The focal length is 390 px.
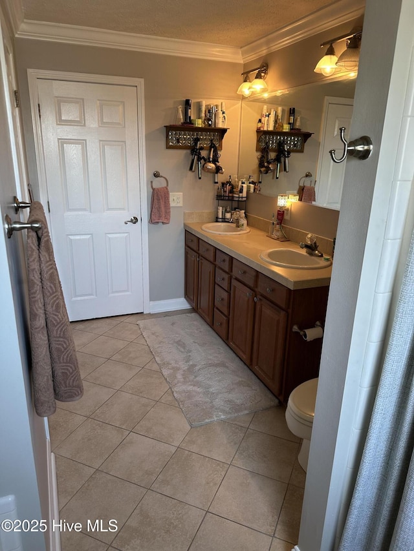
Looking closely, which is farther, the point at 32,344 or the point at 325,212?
the point at 325,212

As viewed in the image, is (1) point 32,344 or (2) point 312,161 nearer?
(1) point 32,344

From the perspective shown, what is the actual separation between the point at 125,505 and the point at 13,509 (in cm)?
76

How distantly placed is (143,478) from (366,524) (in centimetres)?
110

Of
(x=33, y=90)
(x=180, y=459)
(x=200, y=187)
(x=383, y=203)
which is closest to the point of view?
(x=383, y=203)

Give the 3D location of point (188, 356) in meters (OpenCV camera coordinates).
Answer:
(-0.14, 0.63, 3.03)

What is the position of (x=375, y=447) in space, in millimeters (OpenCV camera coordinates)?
(469, 479, 1090)

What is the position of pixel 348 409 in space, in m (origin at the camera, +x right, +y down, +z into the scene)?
(0.43, 0.41, 1.19)

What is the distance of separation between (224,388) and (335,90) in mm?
2044

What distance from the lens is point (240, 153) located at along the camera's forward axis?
368cm

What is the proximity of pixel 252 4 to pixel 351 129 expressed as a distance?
6.01ft

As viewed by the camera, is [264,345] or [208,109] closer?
[264,345]

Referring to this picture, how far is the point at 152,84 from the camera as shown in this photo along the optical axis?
3.28 metres

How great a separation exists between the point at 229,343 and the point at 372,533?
1.90 metres

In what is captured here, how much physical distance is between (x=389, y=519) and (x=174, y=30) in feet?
10.6

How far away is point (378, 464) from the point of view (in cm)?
112

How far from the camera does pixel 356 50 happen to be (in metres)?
2.22

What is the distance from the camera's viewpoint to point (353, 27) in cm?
226

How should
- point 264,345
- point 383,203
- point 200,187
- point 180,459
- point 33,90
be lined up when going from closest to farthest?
point 383,203, point 180,459, point 264,345, point 33,90, point 200,187

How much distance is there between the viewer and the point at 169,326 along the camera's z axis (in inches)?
140

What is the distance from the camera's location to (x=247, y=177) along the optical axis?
360 centimetres

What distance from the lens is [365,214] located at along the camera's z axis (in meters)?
1.04

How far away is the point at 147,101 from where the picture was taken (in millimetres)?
3299
